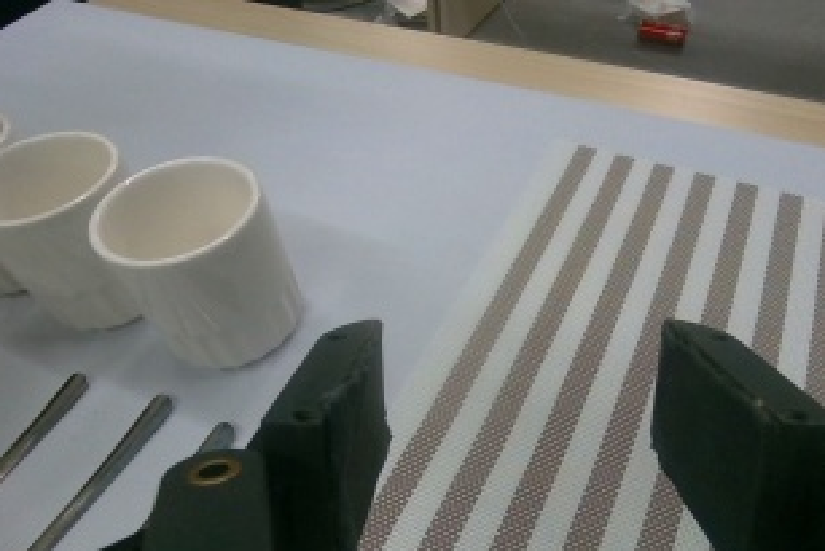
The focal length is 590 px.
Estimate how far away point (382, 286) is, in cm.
28.1
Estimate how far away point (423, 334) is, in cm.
26.1
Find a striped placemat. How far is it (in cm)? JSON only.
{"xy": [536, 544], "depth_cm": 20.1}
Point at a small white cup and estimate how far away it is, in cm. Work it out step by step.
Pixel: (184, 229)
Endpoints: (144, 173), (273, 345)
Size in pixels = √((273 - 144)² + (345 - 173)²) = 215 px
Physical size ≈ 8.5 cm
Depth = focal length × physical size / size in pixels = 590 × 8.5 / 215 = 23.3 cm
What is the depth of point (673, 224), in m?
0.298
